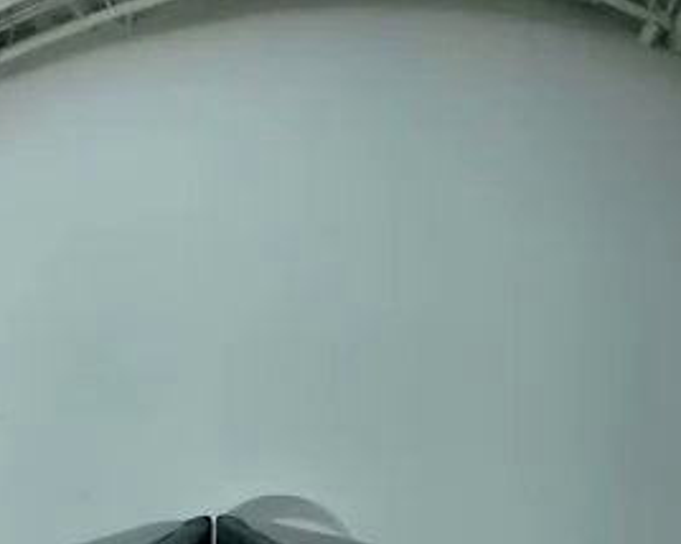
Under 10 in from the camera, the spot at column 405, row 484? Yes or no?
no
Estimate the depth separation of the spot at column 21, row 151 relative to the spot at column 156, row 273. (in inches) Answer in a sentence.
The additional distance from the camera to the spot at column 21, row 151, beyond the spot at column 156, row 273, is 8.5 in.
Where along the depth axis is the spot at column 74, row 191, counting from the camera? (in inches) Answer in a sentence.
The spot at column 74, row 191 has a depth from the camera of 36.4 in.
Depth of the spot at column 163, row 90 from the viewer? (in inches) Answer in a sentence.
In camera coordinates, the spot at column 163, row 90 has a depth of 43.7 in.
Distance of the spot at column 405, row 484 relative to the spot at column 336, row 382? (in inches) Answer in a sentence.
A string stretched from the spot at column 336, row 382 to the spot at column 405, row 484 would measure 8.7 in.
Range to the spot at column 336, row 382? (in inches) Answer in a sentence.
From where the picture was taken, the spot at column 336, row 382 is about 28.0 in away.
I'd like the distance from the camera to the spot at column 13, row 275. (in inches) Answer in a sentence.
From where the picture was taken, the spot at column 13, row 275 is about 31.3 in away.
